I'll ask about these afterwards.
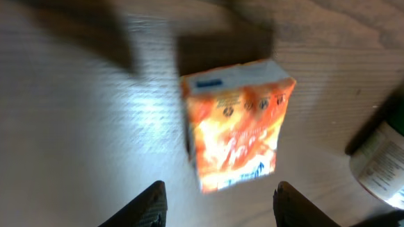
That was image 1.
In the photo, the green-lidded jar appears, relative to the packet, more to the right.
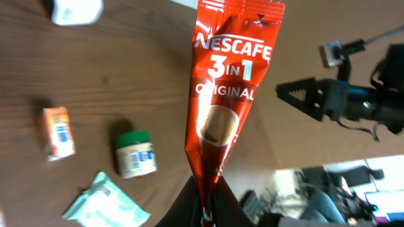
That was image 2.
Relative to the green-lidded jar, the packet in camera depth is closer.
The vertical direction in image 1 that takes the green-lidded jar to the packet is up.
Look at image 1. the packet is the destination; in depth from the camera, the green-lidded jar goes closer
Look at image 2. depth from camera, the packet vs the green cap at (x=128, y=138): closer
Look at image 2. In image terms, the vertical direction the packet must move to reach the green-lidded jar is down.
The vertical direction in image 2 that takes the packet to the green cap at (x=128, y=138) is down.
